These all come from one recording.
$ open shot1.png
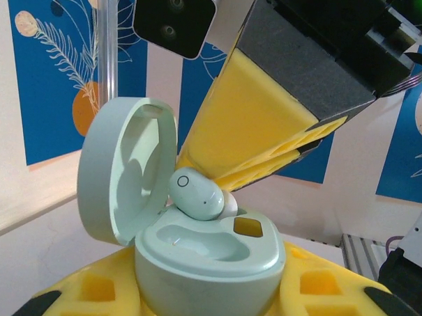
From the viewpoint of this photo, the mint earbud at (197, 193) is 3.4 inches away.
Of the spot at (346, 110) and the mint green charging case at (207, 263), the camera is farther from the spot at (346, 110).
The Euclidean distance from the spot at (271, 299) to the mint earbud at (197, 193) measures 1.4 inches.
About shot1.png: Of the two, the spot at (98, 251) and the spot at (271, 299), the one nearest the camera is the spot at (271, 299).
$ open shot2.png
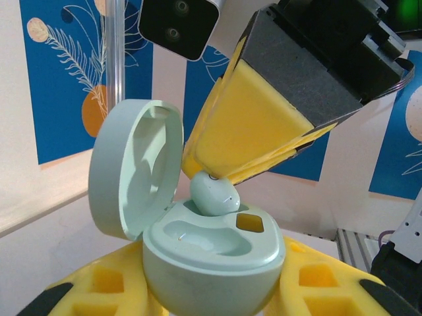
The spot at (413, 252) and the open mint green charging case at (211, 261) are 16.8 inches apart.
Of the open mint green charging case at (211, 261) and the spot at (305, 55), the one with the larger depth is the spot at (305, 55).
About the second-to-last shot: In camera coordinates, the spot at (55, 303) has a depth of 2.5 inches.
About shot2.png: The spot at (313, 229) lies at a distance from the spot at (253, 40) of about 29.6 inches.
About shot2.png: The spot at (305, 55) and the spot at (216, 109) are 1.8 inches apart.
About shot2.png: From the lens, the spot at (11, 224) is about 23.3 inches away.
